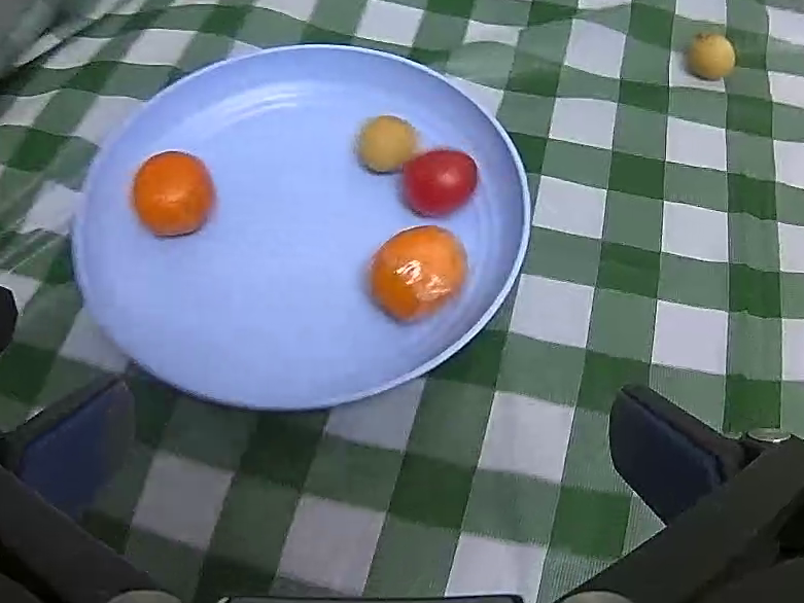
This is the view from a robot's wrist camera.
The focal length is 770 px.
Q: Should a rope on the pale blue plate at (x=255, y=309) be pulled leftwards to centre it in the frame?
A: No.
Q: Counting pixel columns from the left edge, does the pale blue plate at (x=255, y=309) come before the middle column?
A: Yes.
